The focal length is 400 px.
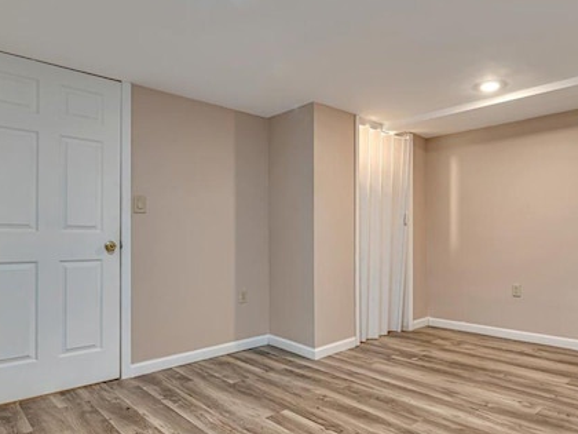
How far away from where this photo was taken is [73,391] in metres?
2.92

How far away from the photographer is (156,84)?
327 cm

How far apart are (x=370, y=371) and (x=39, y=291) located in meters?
2.38

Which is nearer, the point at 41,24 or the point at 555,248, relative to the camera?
the point at 41,24

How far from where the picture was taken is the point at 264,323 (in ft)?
12.9

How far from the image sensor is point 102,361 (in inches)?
122

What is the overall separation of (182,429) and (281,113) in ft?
8.92

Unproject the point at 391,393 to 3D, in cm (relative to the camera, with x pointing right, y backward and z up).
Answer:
(70, -260, -119)

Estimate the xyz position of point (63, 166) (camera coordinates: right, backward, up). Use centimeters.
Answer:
(-149, -299, 34)

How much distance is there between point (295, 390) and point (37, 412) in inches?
60.4

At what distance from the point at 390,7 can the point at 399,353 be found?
109 inches

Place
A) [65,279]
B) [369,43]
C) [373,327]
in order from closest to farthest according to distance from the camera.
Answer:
[369,43]
[65,279]
[373,327]

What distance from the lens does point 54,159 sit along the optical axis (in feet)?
9.70

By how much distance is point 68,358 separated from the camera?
297cm

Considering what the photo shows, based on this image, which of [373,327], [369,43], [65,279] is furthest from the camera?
[373,327]

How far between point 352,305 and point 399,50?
231 centimetres

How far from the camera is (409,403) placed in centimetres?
243

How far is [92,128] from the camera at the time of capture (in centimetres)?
311

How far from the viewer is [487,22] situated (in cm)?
207

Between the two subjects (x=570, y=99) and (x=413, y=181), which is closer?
(x=570, y=99)

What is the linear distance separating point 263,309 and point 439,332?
191 cm

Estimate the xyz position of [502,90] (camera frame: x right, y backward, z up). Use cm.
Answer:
(174, -304, 103)
